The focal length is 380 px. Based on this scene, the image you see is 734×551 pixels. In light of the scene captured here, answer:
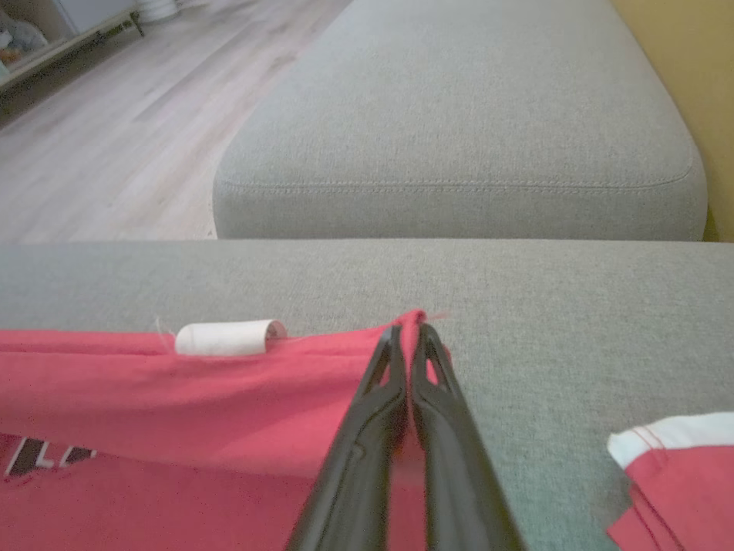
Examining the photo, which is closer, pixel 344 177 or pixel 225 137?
pixel 344 177

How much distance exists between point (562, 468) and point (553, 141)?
32.2 cm

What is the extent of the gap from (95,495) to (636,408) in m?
0.244

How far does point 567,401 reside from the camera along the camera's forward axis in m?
0.164

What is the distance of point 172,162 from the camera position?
49.86 inches

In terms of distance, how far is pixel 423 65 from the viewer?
50.3 cm

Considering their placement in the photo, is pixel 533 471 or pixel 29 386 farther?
pixel 29 386

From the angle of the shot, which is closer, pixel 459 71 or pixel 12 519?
pixel 12 519

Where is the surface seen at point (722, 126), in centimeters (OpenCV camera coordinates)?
(38.7, -16.4, 38.0)

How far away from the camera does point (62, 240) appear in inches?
42.37

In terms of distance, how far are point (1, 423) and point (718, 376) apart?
0.338 m

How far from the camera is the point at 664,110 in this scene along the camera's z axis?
386 mm

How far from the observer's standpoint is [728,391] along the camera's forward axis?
0.155 m

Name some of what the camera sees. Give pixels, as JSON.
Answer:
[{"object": "small white label", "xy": [221, 337]}]

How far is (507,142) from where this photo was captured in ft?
1.229

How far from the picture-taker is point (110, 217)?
43.75 inches

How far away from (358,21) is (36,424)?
73.4 centimetres

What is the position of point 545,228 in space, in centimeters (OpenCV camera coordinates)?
(17.3, -4.6, 35.7)
